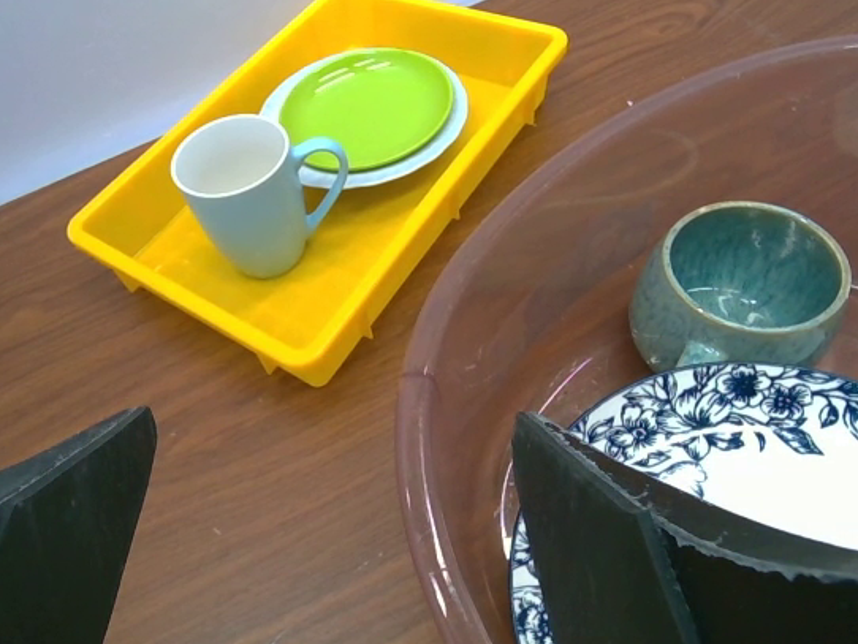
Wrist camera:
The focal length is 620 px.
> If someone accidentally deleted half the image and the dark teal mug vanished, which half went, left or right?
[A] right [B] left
A
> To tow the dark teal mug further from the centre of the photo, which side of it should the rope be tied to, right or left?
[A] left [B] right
B
